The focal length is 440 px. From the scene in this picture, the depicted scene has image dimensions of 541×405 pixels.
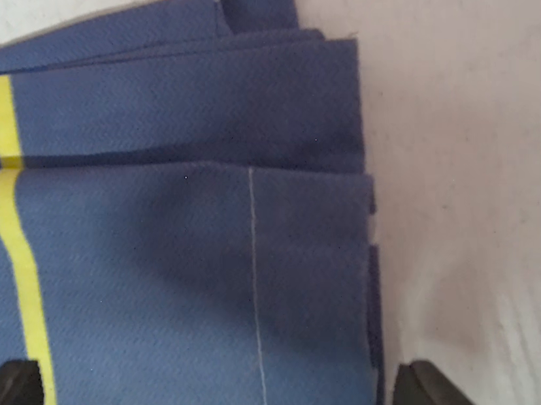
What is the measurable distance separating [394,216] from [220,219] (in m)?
0.044

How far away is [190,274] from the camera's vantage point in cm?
12.2

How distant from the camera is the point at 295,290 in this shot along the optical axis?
0.118 metres

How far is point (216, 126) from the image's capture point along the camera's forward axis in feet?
0.371

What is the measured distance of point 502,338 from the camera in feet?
0.379

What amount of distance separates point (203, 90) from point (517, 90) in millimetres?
74

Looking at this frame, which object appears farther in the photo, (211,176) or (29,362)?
(211,176)

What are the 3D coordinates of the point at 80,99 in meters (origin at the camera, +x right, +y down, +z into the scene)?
(-0.055, -0.028, 0.119)

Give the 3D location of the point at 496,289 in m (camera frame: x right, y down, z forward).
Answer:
(0.053, 0.018, 0.113)

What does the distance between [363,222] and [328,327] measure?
0.027 m

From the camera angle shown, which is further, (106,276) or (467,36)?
(106,276)

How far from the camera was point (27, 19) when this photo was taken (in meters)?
0.123

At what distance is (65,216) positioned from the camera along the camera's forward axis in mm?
124

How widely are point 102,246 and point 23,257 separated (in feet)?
0.093

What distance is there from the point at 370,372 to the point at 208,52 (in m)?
0.086

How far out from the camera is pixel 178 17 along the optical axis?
11.0 centimetres

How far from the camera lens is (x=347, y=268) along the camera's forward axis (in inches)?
4.50

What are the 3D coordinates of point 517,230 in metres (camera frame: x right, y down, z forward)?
(0.056, 0.005, 0.109)

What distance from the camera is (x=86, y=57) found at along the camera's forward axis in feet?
0.383

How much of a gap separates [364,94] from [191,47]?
0.046m
